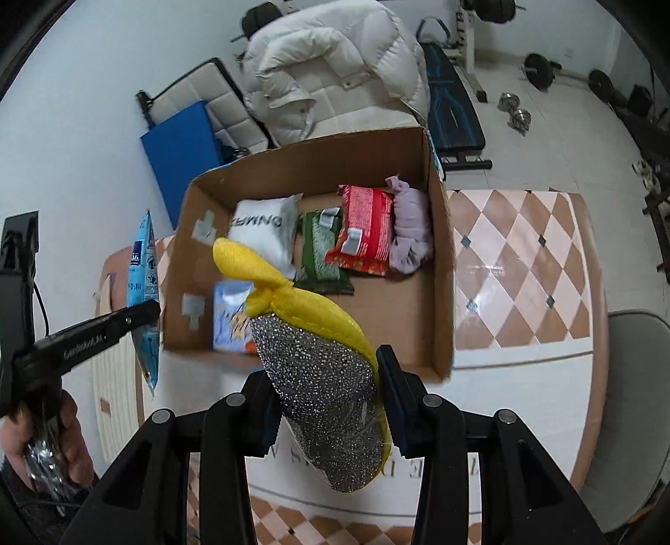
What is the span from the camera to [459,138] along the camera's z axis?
94.2 cm

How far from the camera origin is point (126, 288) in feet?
1.655

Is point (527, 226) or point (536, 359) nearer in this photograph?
point (536, 359)

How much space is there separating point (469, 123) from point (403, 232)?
3.651 ft

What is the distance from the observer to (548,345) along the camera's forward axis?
232 millimetres

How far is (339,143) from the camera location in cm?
25.8

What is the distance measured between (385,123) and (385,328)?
2.352 feet

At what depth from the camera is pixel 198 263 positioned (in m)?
0.342

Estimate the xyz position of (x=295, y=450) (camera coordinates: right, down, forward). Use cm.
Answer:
(-5.2, 23.0, 30.2)

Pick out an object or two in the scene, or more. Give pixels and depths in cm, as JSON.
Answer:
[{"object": "sachet", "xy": [143, 294], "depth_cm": 19.1}, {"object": "lilac cloth", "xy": [411, 231], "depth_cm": 26.6}, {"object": "green pack", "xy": [323, 252], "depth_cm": 29.3}, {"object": "blue packet", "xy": [230, 310], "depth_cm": 33.2}, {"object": "white packet", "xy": [264, 229], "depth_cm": 30.7}, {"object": "checked tablecloth", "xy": [524, 268], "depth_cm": 26.2}]

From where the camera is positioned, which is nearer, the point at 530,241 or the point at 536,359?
the point at 536,359

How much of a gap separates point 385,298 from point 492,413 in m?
0.201

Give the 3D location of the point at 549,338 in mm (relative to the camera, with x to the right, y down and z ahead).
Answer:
(271, 69, 233)

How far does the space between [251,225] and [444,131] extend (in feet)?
3.603

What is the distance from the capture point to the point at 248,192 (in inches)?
13.95

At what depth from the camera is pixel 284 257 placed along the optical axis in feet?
1.012

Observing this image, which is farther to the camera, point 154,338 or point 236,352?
point 236,352

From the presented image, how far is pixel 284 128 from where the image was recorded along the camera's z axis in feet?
2.528
